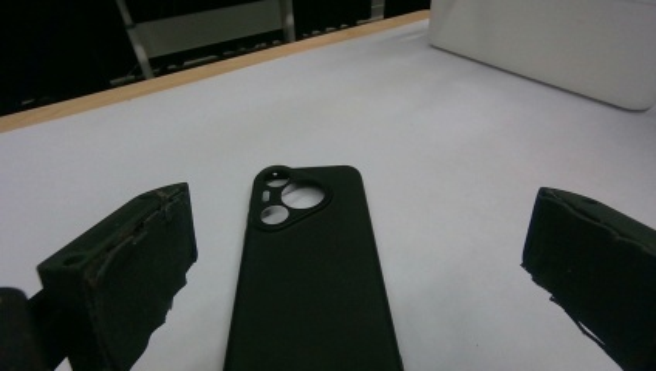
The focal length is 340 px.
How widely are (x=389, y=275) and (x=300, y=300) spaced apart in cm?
5.3

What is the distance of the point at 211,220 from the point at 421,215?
0.141 metres

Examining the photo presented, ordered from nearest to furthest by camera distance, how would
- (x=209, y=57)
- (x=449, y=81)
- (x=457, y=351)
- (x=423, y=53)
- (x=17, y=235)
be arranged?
1. (x=457, y=351)
2. (x=17, y=235)
3. (x=449, y=81)
4. (x=423, y=53)
5. (x=209, y=57)

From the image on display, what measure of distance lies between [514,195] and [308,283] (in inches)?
6.30

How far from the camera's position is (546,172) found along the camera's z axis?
25.4 centimetres

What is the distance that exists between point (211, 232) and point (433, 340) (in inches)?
5.74

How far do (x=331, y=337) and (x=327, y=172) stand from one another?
0.399ft

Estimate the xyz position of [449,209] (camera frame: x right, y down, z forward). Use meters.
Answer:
(0.082, 0.016, 0.228)

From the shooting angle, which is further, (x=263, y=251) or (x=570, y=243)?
(x=263, y=251)

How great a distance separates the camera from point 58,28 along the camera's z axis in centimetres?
130.9

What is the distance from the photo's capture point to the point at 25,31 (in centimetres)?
135.1

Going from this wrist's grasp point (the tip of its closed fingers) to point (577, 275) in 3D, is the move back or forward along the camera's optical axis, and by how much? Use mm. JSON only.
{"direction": "back", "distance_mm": 40}

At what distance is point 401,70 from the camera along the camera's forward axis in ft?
1.334

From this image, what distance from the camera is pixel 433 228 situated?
0.215m

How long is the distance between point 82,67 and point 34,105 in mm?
463

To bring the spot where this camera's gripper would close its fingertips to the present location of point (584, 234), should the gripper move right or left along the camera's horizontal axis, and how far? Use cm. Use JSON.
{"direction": "right", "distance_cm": 4.6}

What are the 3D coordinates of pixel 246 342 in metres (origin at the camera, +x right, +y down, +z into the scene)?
(-0.037, 0.071, 0.152)

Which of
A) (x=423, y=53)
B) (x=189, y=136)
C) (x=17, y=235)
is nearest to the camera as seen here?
(x=17, y=235)

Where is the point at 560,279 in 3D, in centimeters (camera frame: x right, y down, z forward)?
(5.4, 2.2, 7.8)

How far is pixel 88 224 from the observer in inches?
8.85

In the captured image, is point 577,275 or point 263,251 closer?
point 577,275

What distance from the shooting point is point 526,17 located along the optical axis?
1.134 feet

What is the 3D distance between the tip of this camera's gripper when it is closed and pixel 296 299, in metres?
0.078

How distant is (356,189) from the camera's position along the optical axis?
0.231 meters

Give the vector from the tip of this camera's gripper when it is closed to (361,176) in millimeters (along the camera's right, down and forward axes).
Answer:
(14, -14, 128)

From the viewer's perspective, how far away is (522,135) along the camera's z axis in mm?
294
